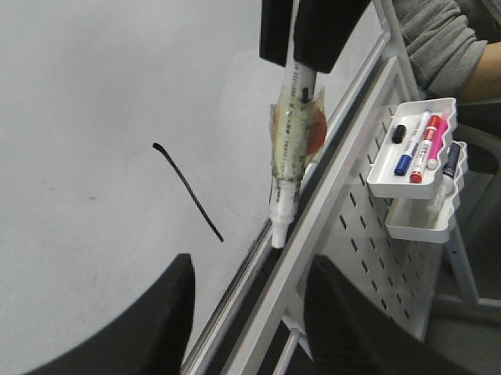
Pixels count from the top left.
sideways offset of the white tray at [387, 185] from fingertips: 7 inches right
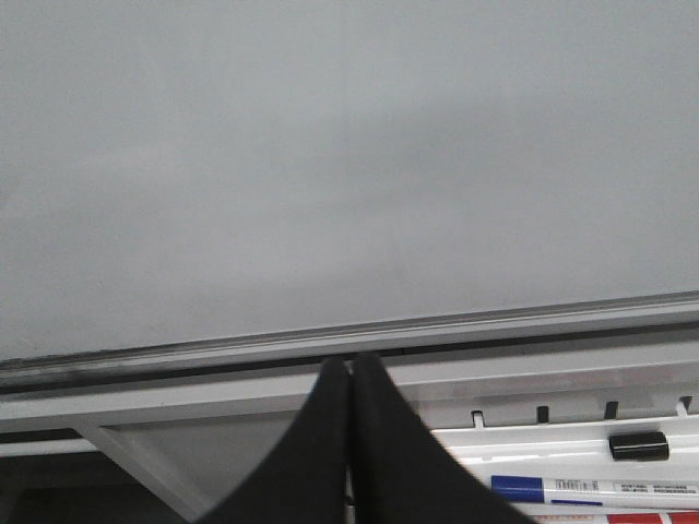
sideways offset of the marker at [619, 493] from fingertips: 6 inches right
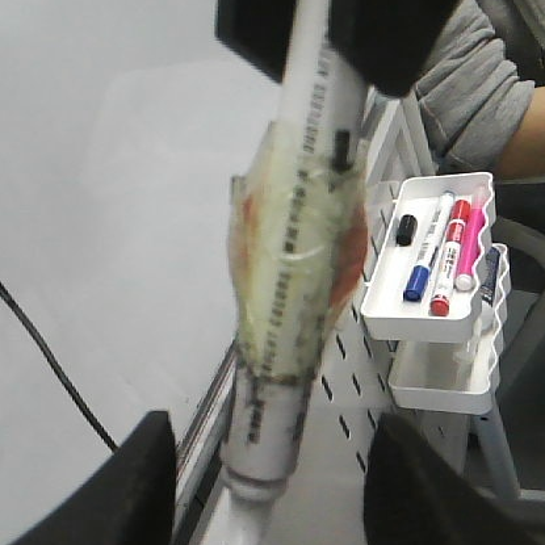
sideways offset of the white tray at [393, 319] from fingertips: 4 inches right
